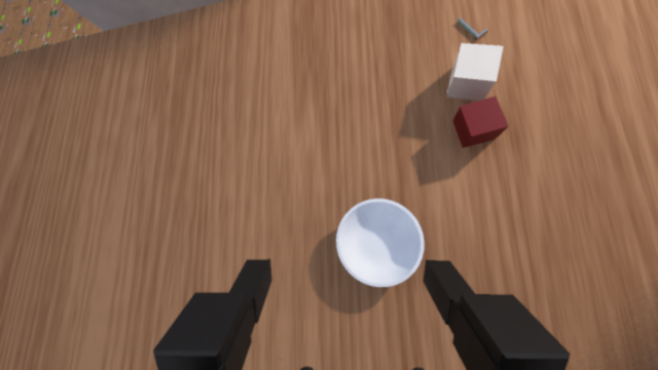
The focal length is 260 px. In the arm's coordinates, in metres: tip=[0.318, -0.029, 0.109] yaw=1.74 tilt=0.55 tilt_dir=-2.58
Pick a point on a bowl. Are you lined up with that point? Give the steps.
Bowl: at (379, 243)
Spot straight below the gripper: (367, 256)
Error right in the picture ≈ 0.014 m
Error up in the picture ≈ 0.014 m
Picture right, in the arm's axes = (cos(yaw), sin(yaw)) = (cos(1.74), sin(1.74)) = (-0.168, 0.986)
Picture up, in the arm's axes = (-sin(yaw), cos(yaw)) = (-0.986, -0.168)
Move = error right × picture right + error up × picture up = 0.014 × (-0.168, 0.986) + 0.014 × (-0.986, -0.168) = (-0.016, 0.011) m
Target = tip + move = (0.318, -0.029) + (-0.016, 0.011) = (0.302, -0.018) m
Length of the move = √((-0.016)² + 0.011²) = 0.019 m
Lined up (within 0.02 m)? 0.019 < 0.02, so yes
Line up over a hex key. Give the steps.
Hex key: at (471, 30)
Spot straight below the gripper: (367, 256)
Error right in the picture ≈ 0.124 m
Error up in the picture ≈ 0.253 m
Picture right, in the arm's axes = (cos(yaw), sin(yaw)) = (cos(1.74), sin(1.74)) = (-0.168, 0.986)
Picture up, in the arm's axes = (-sin(yaw), cos(yaw)) = (-0.986, -0.168)
Move = error right × picture right + error up × picture up = 0.124 × (-0.168, 0.986) + 0.253 × (-0.986, -0.168) = (-0.270, 0.080) m
Target = tip + move = (0.318, -0.029) + (-0.270, 0.080) = (0.048, 0.051) m
Length of the move = √((-0.270)² + 0.080²) = 0.282 m
Lined up already (within 0.02 m)? 0.282 ≥ 0.02, so no
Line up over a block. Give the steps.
Block: at (479, 121)
Spot straight below the gripper: (367, 256)
Error right in the picture ≈ 0.111 m
Error up in the picture ≈ 0.128 m
Picture right, in the arm's axes = (cos(yaw), sin(yaw)) = (cos(1.74), sin(1.74)) = (-0.168, 0.986)
Picture up, in the arm's axes = (-sin(yaw), cos(yaw)) = (-0.986, -0.168)
Move = error right × picture right + error up × picture up = 0.111 × (-0.168, 0.986) + 0.128 × (-0.986, -0.168) = (-0.145, 0.088) m
Target = tip + move = (0.318, -0.029) + (-0.145, 0.088) = (0.173, 0.059) m
Length of the move = √((-0.145)² + 0.088²) = 0.170 m
Lined up already (within 0.02 m)? 0.170 ≥ 0.02, so no
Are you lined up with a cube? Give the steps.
Cube: at (474, 71)
Spot straight below the gripper: (367, 256)
Error right in the picture ≈ 0.111 m
Error up in the picture ≈ 0.179 m
Picture right, in the arm's axes = (cos(yaw), sin(yaw)) = (cos(1.74), sin(1.74)) = (-0.168, 0.986)
Picture up, in the arm's axes = (-sin(yaw), cos(yaw)) = (-0.986, -0.168)
Move = error right × picture right + error up × picture up = 0.111 × (-0.168, 0.986) + 0.179 × (-0.986, -0.168) = (-0.195, 0.079) m
Target = tip + move = (0.318, -0.029) + (-0.195, 0.079) = (0.123, 0.050) m
Length of the move = √((-0.195)² + 0.079²) = 0.210 m
Lined up (within 0.02 m)? 0.210 ≥ 0.02, so no
